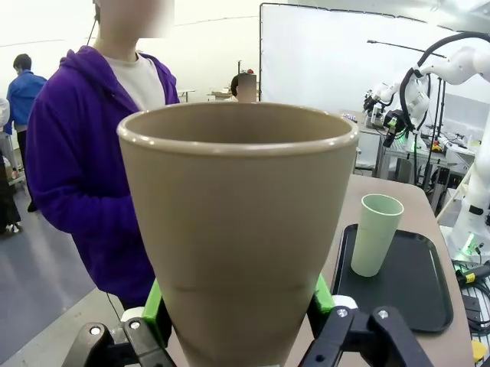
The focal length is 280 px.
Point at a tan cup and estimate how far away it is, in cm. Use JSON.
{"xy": [239, 183], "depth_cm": 5.8}
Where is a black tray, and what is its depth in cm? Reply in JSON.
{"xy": [409, 283], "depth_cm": 48.6}
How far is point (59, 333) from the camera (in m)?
1.25
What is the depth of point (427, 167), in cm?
171.2
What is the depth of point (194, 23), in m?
3.85
